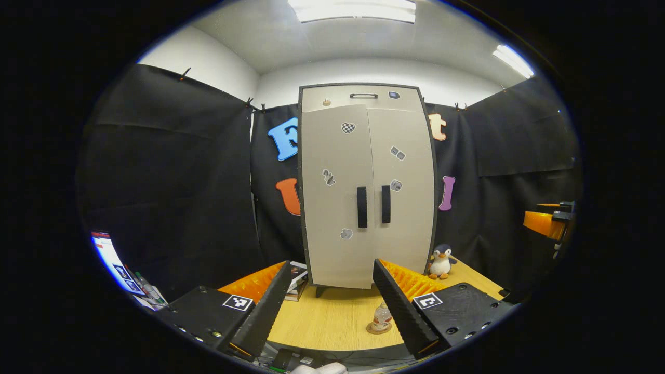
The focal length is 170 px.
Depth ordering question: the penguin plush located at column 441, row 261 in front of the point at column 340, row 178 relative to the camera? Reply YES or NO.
NO

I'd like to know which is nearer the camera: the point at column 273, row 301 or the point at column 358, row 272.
Going with the point at column 273, row 301.

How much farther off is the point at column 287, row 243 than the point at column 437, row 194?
The gap is 23.6 inches.

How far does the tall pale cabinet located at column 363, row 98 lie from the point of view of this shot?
About 22.1 inches.

